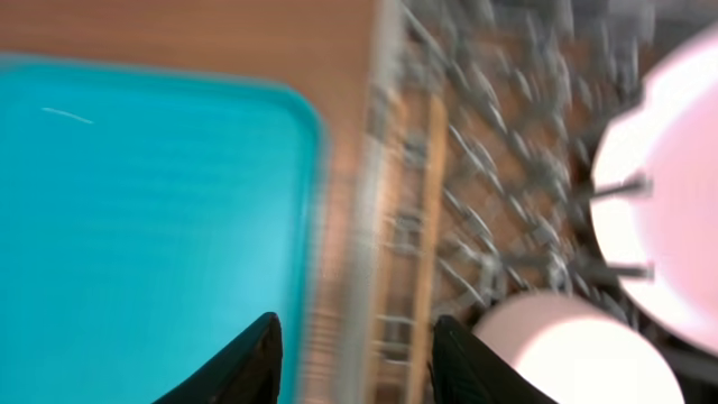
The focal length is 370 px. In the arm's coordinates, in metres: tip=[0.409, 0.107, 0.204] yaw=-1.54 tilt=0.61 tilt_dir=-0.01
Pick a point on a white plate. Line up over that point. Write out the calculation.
White plate: at (656, 230)
Spot straight below the gripper: (350, 289)
Error right in the picture ≈ 0.206 m
Error up in the picture ≈ 0.042 m
Picture right, in the arm's axes = (cos(yaw), sin(yaw)) = (cos(-1.54), sin(-1.54)) = (0.031, -1.000)
Picture up, in the arm's axes = (-sin(yaw), cos(yaw)) = (1.000, 0.031)
Move = error right · picture right + error up · picture up = 0.206 · (0.031, -1.000) + 0.042 · (1.000, 0.031) = (0.048, -0.205) m
Goal = tip + move = (0.409, 0.107) + (0.048, -0.205) = (0.457, -0.098) m
Distance to move = √(0.048² + (-0.205)²) = 0.211 m
Already lined up (within 0.02 m)? 0.211 ≥ 0.02, so no
